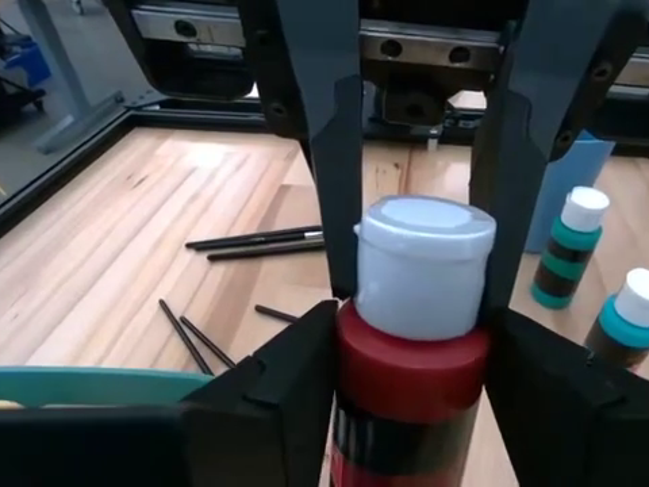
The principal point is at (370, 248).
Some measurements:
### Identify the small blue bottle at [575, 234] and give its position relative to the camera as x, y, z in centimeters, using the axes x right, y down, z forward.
(14.5, -0.9, 30.8)

